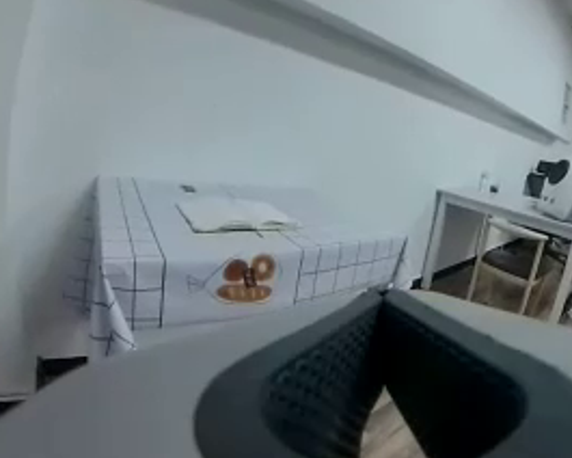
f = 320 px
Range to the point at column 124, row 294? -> 0.60 metres
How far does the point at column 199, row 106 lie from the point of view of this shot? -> 1.10 metres
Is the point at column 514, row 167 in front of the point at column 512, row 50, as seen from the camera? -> Nope
